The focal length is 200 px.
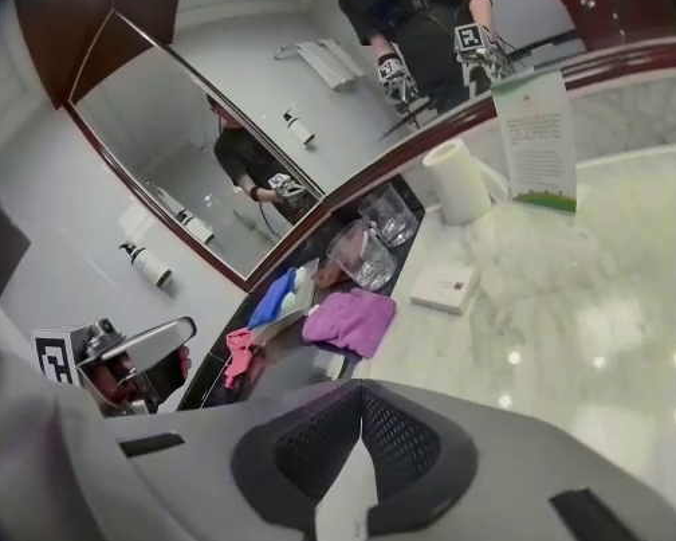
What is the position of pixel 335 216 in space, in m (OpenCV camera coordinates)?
(-0.007, -0.143, 0.533)

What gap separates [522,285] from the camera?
0.481 feet

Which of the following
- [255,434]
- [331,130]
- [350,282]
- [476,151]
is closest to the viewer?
[255,434]

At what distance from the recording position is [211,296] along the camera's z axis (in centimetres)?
60.2

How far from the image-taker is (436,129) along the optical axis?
0.240 metres

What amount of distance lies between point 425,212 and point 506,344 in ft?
0.960

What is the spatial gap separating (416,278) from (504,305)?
129 mm

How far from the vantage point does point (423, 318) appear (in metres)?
0.217

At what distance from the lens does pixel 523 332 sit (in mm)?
124

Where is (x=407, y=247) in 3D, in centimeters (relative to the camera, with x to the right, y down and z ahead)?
(11.9, -4.0, 33.7)

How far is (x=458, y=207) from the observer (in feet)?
0.822

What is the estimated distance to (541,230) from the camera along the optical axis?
157 millimetres

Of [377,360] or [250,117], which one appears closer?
[377,360]

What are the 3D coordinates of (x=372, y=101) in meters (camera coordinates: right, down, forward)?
(0.206, -1.187, 1.171)

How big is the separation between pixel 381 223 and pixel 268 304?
315 millimetres

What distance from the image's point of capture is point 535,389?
0.300 ft

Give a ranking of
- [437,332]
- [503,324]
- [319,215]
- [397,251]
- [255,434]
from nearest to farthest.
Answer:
[255,434] → [503,324] → [437,332] → [397,251] → [319,215]

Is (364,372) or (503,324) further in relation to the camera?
(364,372)

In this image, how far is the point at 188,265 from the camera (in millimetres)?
570

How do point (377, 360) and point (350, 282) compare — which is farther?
point (350, 282)

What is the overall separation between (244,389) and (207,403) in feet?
0.839

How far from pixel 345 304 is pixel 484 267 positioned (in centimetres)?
19.8

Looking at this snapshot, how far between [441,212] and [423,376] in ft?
0.911
